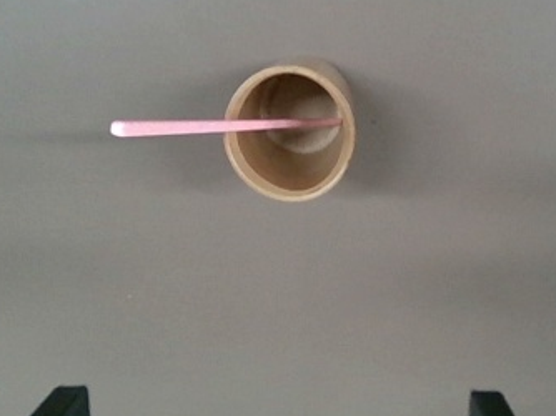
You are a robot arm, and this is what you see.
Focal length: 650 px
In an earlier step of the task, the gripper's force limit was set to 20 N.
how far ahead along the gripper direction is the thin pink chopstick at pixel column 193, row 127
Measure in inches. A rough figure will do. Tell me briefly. 8 inches in the pointing direction.
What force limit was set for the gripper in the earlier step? 20 N
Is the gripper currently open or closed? Open
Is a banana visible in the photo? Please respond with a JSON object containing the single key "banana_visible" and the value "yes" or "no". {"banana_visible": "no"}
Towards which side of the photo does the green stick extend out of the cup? The stick extending out of the cup towards the left is pink, not green.
